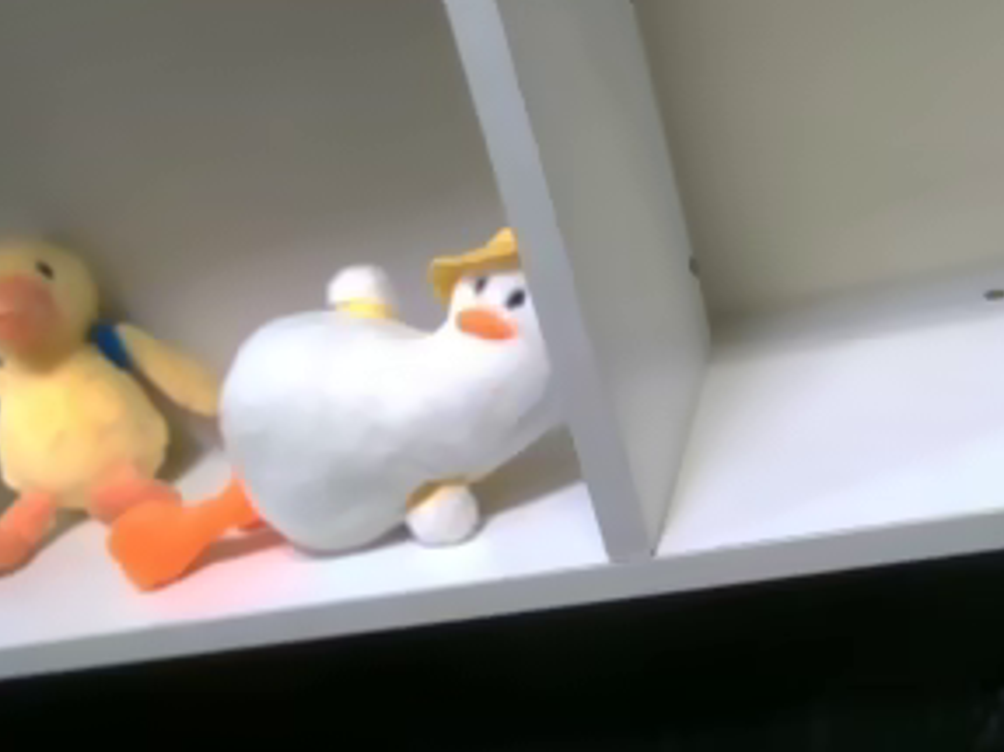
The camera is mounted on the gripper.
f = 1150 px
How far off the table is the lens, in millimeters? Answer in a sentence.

It's 242 millimetres up.

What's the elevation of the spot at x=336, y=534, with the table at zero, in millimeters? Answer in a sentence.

Its height is 96 millimetres.

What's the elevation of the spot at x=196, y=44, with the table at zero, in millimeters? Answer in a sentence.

It's 243 millimetres up.

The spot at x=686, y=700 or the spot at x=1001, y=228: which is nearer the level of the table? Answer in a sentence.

The spot at x=686, y=700 is lower.

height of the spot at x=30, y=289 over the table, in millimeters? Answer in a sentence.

It's 179 millimetres up.

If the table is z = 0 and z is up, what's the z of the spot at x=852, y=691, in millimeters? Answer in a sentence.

Its height is 0 millimetres.

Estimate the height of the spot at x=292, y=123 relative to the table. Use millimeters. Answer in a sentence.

Its height is 207 millimetres.

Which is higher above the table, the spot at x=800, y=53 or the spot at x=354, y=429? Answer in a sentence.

It's the spot at x=800, y=53.

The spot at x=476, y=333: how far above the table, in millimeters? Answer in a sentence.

Its height is 147 millimetres.

